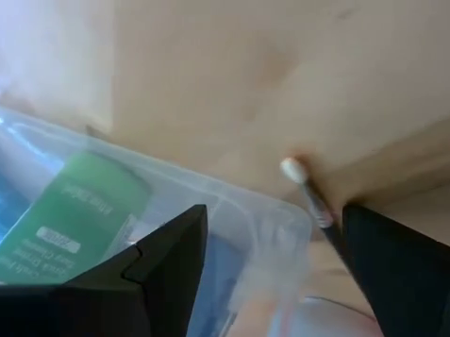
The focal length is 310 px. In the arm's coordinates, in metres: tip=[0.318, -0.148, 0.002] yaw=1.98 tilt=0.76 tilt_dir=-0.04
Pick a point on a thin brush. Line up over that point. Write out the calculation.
Thin brush: at (321, 211)
Going straight down, the gripper lands at: (294, 192)
Gap right in the image ≈ 0.011 m
Gap up in the image ≈ -0.004 m
Image right, in the arm's axes = (cos(yaw), sin(yaw)) = (cos(1.98), sin(1.98)) = (-0.398, 0.917)
Image up, in the arm's axes = (-sin(yaw), cos(yaw)) = (-0.917, -0.398)
Move = gap right × image right + gap up × image up = 0.011 × (-0.398, 0.917) + (-0.004) × (-0.917, -0.398) = (-0.001, 0.012) m
Goal = tip + move = (0.318, -0.148) + (-0.001, 0.012) = (0.317, -0.136) m
Length of the move = √((-0.001)² + 0.012²) = 0.012 m
Lined up before moving (within 0.02 m)? 0.012 < 0.02, so yes
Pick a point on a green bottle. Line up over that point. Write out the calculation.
Green bottle: at (66, 222)
Going straight down, the gripper lands at: (294, 192)
Gap right in the image ≈ -0.092 m
Gap up in the image ≈ -0.028 m
Image right, in the arm's axes = (cos(yaw), sin(yaw)) = (cos(1.98), sin(1.98)) = (-0.398, 0.917)
Image up, in the arm's axes = (-sin(yaw), cos(yaw)) = (-0.917, -0.398)
Move = gap right × image right + gap up × image up = -0.092 × (-0.398, 0.917) + (-0.028) × (-0.917, -0.398) = (0.062, -0.073) m
Goal = tip + move = (0.318, -0.148) + (0.062, -0.073) = (0.380, -0.221) m
Length of the move = √(0.062² + (-0.073)²) = 0.096 m
Lined up before moving (within 0.02 m)? 0.096 ≥ 0.02, so no
